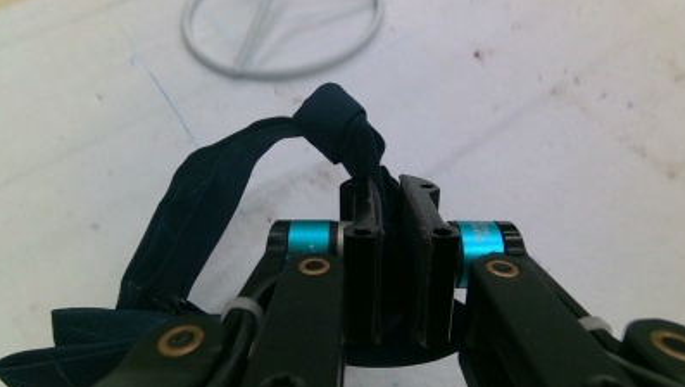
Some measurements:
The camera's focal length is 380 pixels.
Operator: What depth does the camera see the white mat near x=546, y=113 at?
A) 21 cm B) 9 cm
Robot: A
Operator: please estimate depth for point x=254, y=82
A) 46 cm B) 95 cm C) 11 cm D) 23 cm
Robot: D
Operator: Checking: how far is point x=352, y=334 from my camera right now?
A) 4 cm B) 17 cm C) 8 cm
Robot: C
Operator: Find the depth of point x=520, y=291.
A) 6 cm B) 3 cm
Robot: A
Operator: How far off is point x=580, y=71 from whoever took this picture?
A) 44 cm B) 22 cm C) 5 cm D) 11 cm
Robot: B
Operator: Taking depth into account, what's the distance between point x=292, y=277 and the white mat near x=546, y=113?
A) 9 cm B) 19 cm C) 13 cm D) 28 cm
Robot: B
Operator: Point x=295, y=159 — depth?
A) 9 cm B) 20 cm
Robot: B
